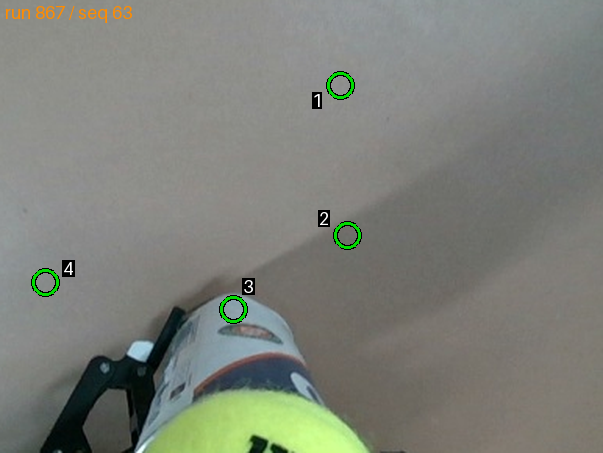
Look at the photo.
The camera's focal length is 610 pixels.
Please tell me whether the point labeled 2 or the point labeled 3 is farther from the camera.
The point labeled 2 is deeper.

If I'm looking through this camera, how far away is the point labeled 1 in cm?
Looks like 36.5 centimeters.

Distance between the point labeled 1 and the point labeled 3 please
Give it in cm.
Around 14.9 centimeters, point to point.

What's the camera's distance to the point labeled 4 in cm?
About 36.9 centimeters from the camera.

